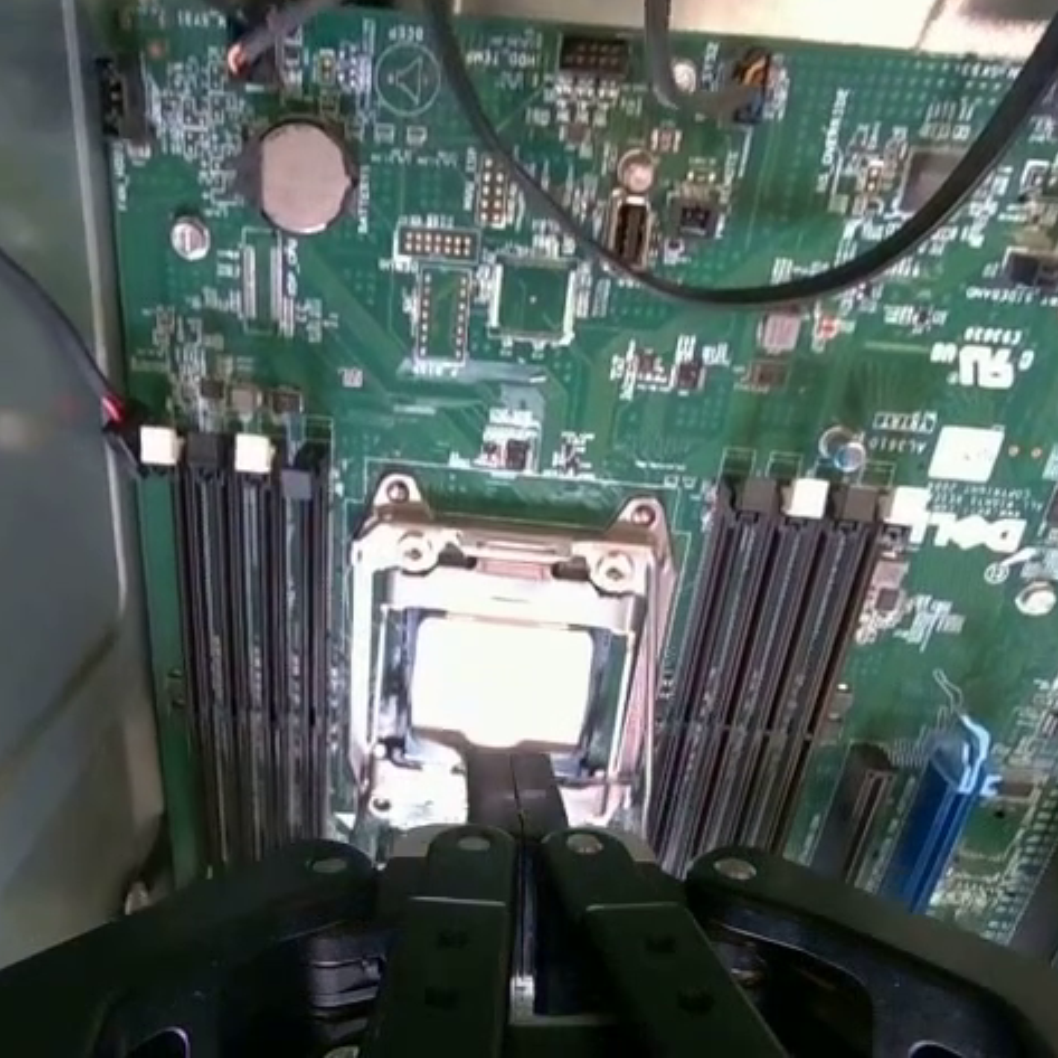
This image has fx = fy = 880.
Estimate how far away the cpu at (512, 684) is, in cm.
21.5
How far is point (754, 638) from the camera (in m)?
0.21
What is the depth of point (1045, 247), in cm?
17.1
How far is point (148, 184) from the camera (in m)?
0.18
